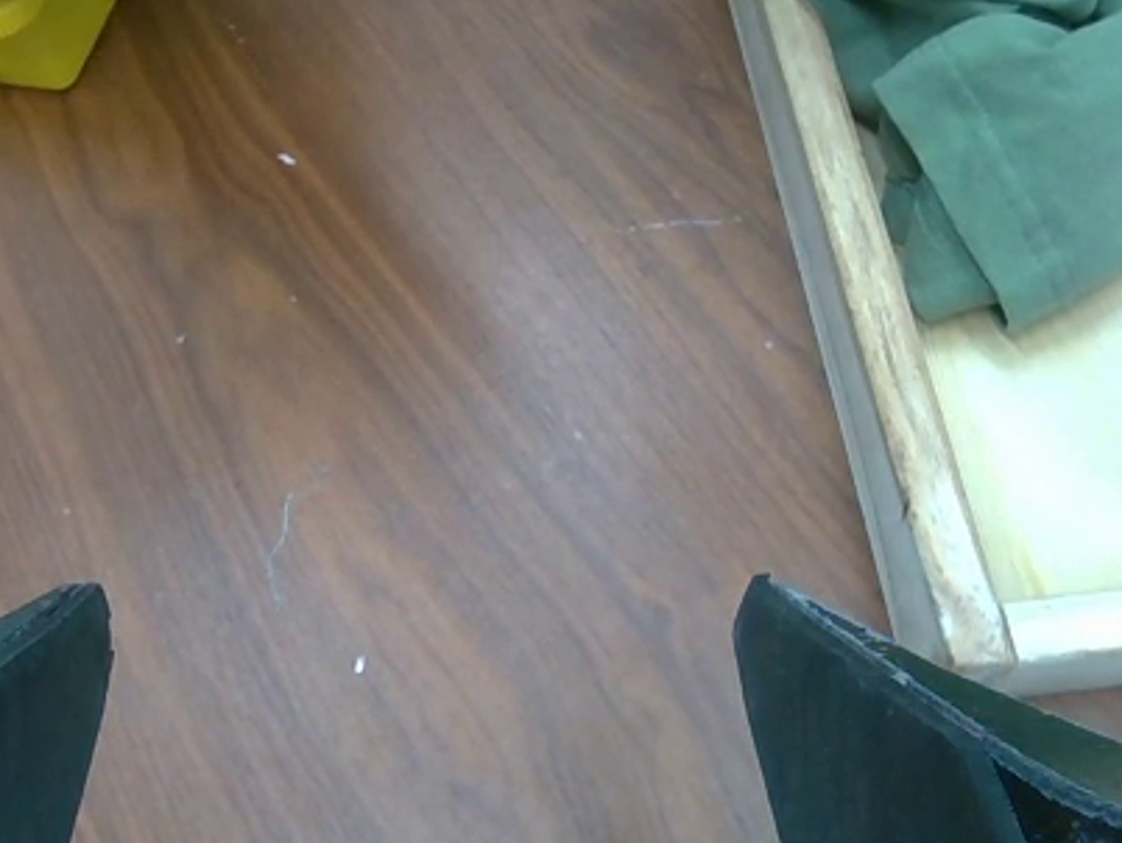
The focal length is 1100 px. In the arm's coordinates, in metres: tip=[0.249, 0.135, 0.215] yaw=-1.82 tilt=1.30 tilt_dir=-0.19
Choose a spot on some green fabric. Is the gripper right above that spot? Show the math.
Green fabric: at (1061, 12)
Going straight down, the gripper lands at: (571, 802)
Error right in the image ≈ 0.167 m
Error up in the image ≈ 0.217 m
Image right, in the arm's axes = (cos(yaw), sin(yaw)) = (cos(-1.82), sin(-1.82)) = (-0.247, -0.969)
Image up, in the arm's axes = (-sin(yaw), cos(yaw)) = (0.969, -0.247)
Move = error right * image right + error up * image up = 0.167 * (-0.247, -0.969) + 0.217 * (0.969, -0.247) = (0.169, -0.215) m
Target = tip + move = (0.249, 0.135) + (0.169, -0.215) = (0.418, -0.080) m
Length of the move = sqrt(0.169^2 + (-0.215)^2) = 0.273 m
Lined up (within 0.02 m)? 0.273 >= 0.02, so no
